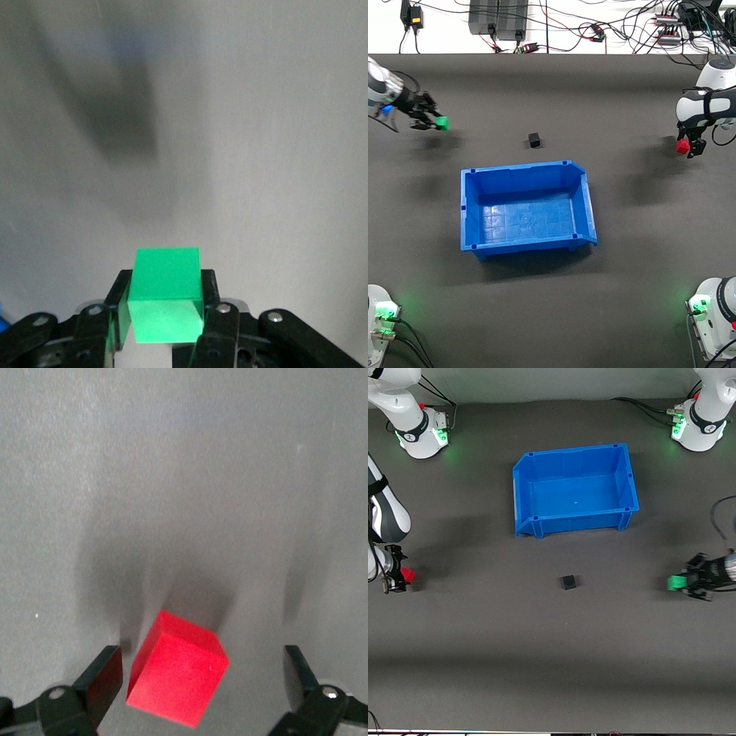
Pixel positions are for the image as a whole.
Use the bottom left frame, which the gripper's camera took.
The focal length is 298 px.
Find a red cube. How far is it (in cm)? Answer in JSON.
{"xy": [178, 669], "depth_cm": 12.5}
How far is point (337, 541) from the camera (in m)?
0.17
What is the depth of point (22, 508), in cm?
14.1
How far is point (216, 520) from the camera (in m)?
0.16
